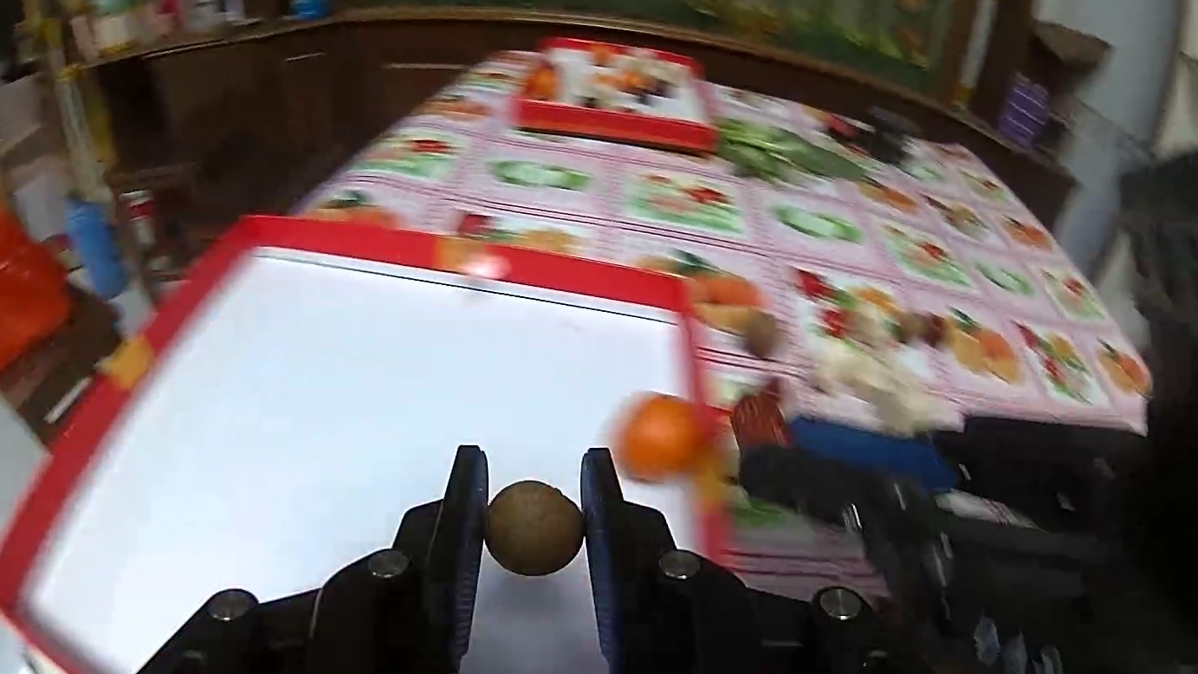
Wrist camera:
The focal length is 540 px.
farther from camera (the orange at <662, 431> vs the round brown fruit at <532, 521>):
the orange
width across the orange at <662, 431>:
1.3 inches
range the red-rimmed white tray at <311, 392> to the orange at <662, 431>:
6.1 inches
